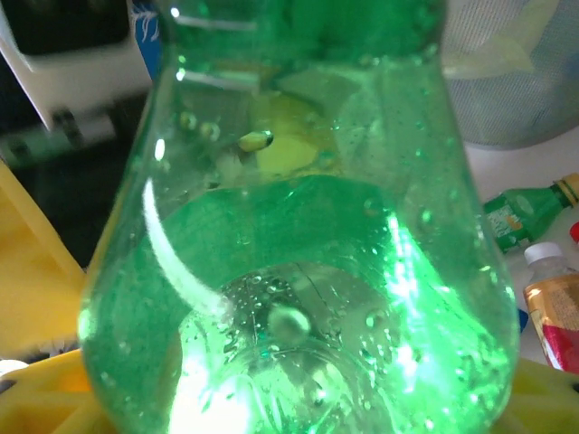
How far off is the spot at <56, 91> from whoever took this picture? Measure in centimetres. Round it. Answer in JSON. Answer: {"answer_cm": 14}
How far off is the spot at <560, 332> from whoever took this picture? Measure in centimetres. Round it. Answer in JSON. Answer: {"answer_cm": 29}
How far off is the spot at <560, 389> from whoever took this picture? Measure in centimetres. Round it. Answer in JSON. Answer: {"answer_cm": 6}
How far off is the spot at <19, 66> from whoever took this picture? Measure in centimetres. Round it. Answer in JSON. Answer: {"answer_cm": 13}
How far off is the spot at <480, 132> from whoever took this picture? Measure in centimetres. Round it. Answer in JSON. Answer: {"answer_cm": 42}
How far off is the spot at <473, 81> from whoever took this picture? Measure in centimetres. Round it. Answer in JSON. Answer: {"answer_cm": 34}
